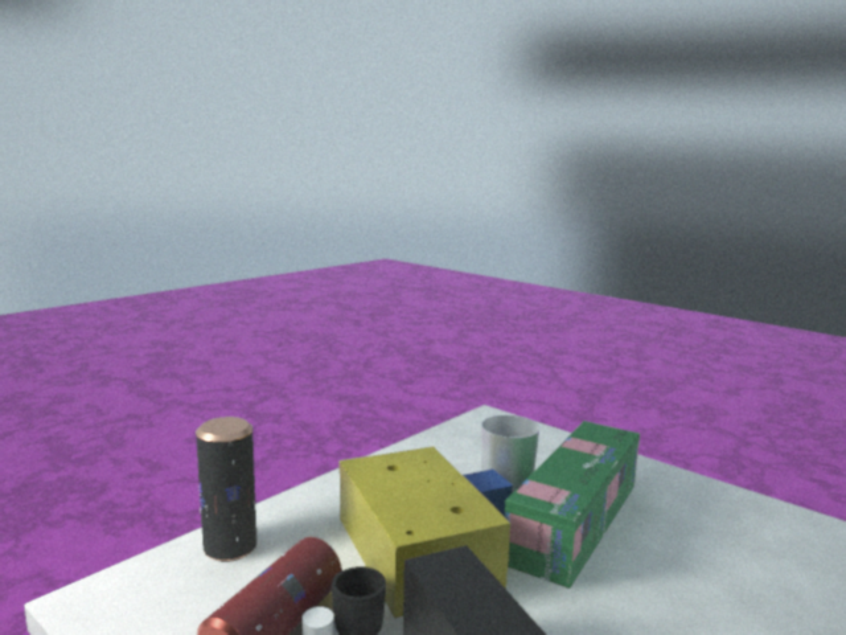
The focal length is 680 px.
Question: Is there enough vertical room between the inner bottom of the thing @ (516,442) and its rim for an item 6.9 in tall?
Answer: no

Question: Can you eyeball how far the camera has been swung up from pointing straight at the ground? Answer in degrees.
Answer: around 76 degrees

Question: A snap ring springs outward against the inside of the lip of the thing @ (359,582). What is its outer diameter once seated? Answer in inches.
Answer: around 1.5 in

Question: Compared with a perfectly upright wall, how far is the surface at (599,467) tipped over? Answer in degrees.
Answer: around 90 degrees

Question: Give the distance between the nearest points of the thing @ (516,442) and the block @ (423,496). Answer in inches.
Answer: around 2.3 in

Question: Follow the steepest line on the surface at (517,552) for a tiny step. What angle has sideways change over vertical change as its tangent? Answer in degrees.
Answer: around 0 degrees

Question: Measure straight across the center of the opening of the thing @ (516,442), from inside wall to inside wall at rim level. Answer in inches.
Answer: around 2.6 in

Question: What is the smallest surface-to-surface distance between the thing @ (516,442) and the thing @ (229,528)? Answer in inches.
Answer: around 10.3 in

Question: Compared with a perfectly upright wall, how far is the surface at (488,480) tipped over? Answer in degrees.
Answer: around 90 degrees

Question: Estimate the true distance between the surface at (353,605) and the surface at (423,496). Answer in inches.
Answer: around 5.3 in

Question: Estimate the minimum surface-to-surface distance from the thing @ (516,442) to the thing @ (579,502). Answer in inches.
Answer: around 0.9 in

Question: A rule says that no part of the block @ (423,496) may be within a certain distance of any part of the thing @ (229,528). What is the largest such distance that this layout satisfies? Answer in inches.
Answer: around 3.6 in

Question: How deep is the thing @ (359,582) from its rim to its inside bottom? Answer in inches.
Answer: around 1.3 in

